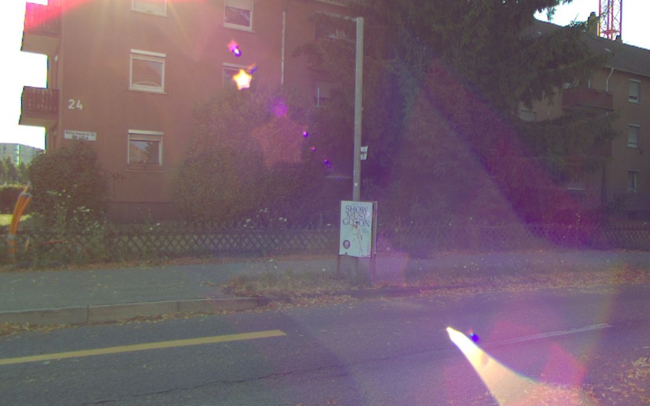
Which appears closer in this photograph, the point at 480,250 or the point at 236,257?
the point at 236,257

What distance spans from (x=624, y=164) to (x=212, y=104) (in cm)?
2823

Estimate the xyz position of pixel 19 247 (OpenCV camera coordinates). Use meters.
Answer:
(-5.05, 0.71, 9.58)

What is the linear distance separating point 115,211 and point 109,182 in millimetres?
1030

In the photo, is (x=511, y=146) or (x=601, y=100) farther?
(x=601, y=100)

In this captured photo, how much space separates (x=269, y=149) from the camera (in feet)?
55.1

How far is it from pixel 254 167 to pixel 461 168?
6.06 metres

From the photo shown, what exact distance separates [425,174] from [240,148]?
227 inches

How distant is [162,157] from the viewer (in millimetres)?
21011

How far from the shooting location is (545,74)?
656 inches

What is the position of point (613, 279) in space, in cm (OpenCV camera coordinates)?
(519, 133, 995)

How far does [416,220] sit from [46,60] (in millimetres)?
18692

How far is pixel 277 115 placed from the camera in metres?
17.2

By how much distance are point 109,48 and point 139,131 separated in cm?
292

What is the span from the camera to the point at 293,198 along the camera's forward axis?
17.1 metres

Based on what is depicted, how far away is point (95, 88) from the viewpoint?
780 inches

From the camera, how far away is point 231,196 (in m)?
16.6

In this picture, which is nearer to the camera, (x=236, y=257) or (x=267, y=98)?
(x=236, y=257)

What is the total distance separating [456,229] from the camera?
50.5 ft

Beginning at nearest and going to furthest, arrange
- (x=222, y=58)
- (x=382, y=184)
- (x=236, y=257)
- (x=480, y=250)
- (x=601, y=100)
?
(x=236, y=257)
(x=480, y=250)
(x=382, y=184)
(x=222, y=58)
(x=601, y=100)

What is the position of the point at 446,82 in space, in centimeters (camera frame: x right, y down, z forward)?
(362, -346, 1656)

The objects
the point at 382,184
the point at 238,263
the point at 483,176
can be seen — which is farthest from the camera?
the point at 382,184

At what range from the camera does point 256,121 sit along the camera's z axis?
17.1m
